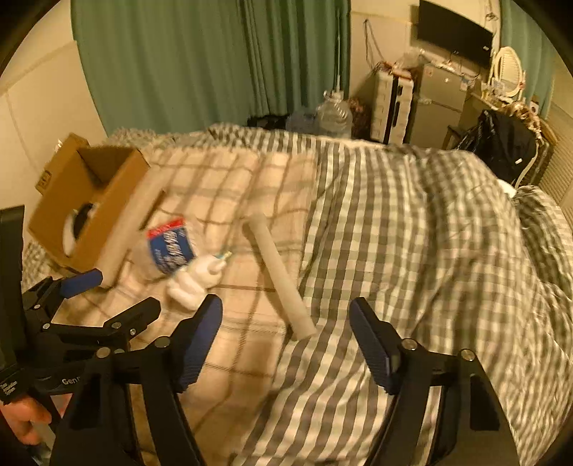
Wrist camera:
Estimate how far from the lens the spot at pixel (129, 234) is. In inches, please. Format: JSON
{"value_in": 10.1}
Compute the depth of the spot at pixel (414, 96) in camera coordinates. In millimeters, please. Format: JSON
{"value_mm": 1178}
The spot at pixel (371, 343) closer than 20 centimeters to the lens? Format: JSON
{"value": true}
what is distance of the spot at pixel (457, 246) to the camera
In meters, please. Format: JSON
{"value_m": 0.180}
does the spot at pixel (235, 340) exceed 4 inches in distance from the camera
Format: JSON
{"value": true}
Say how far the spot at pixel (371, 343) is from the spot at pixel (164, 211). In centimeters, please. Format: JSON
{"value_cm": 33.2}
